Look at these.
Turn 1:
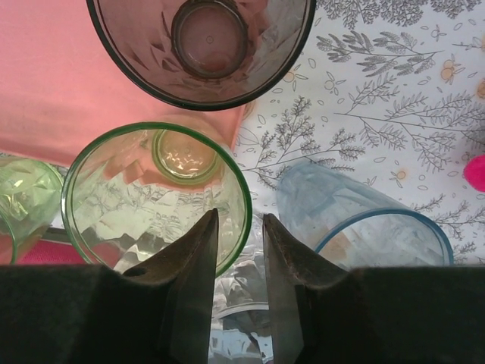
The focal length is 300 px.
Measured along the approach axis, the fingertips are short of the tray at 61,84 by 13.1 cm.
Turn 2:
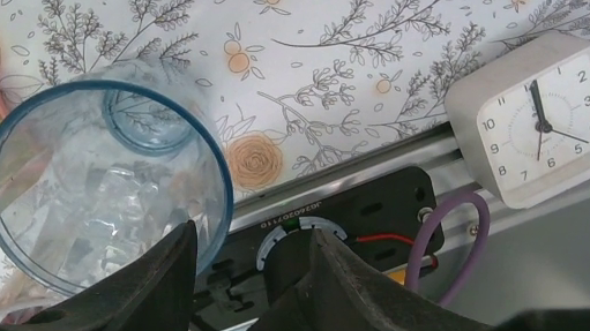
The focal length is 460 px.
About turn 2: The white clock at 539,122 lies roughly 22.2 cm from the fingertips.
